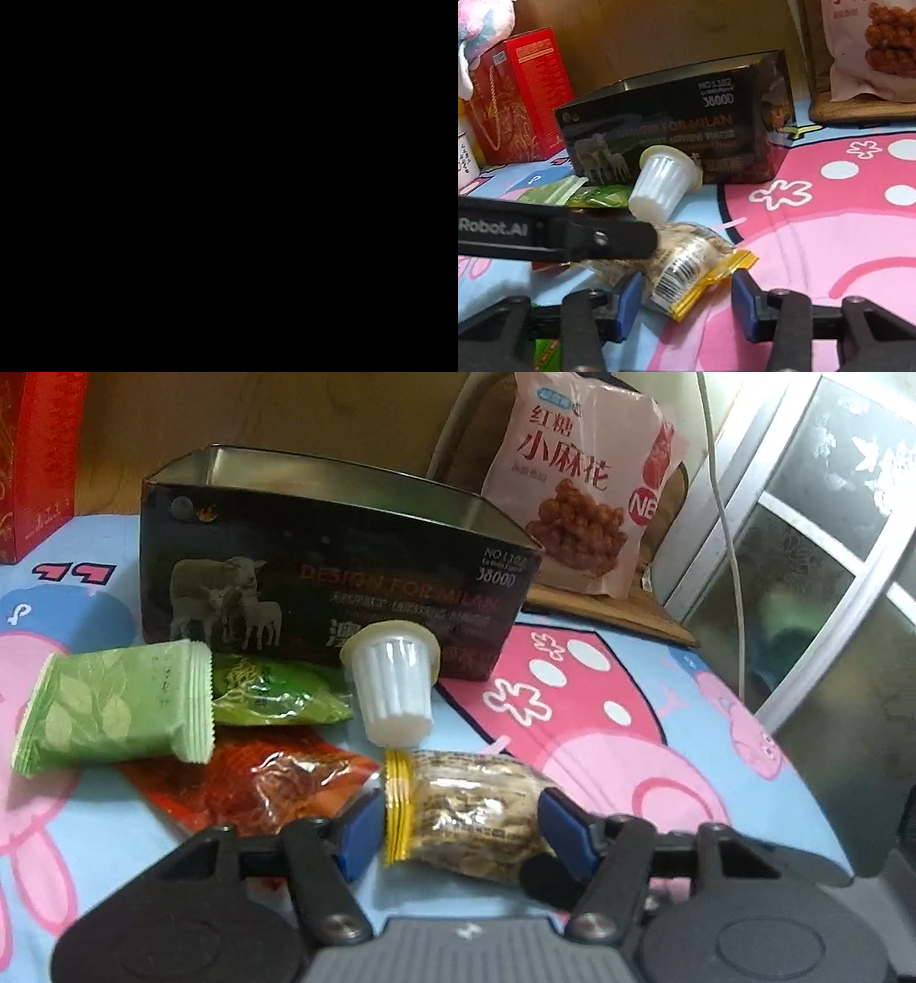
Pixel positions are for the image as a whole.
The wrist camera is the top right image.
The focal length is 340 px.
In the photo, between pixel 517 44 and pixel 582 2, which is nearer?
pixel 517 44

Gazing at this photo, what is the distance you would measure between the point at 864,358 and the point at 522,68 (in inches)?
20.43

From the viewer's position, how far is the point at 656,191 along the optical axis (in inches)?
8.94

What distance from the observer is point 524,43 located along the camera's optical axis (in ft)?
1.453

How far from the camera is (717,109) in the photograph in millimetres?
236

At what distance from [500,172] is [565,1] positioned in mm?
303

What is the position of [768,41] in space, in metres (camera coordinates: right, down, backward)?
(0.112, -0.199, -0.435)

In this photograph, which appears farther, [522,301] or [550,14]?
[550,14]

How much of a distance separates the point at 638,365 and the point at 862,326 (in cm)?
10.4

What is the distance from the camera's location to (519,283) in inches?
8.55

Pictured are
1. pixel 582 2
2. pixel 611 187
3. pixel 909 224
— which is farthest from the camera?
pixel 582 2

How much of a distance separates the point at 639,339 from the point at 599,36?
1.582 feet

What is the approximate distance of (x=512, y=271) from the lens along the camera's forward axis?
233 mm

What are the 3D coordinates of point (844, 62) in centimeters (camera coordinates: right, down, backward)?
(18.2, -14.4, -35.1)

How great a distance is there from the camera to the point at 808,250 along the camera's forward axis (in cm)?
17.3

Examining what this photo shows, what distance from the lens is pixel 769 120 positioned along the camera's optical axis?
24.7 cm

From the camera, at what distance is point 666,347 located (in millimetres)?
144
